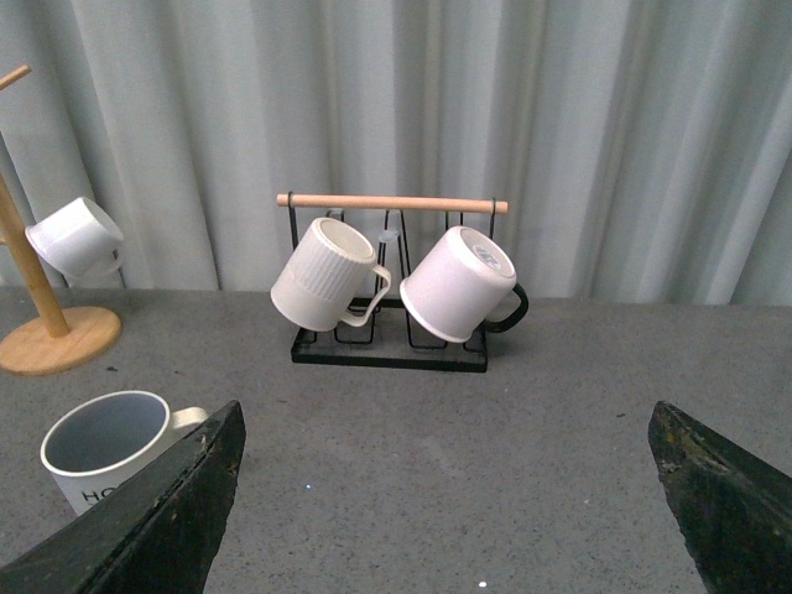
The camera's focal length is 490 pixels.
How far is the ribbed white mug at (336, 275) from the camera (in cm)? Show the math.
Actual size ≈ 11.5 cm
Edges: (305, 327), (362, 235)
Size in the image = √((362 − 305)² + (327 − 235)²) = 108 px
Depth = focal length × actual size ÷ size in the image = 490 × 11.5 ÷ 108 = 52.2 cm
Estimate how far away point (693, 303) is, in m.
0.706
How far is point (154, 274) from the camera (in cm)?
70.2
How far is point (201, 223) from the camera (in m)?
0.677
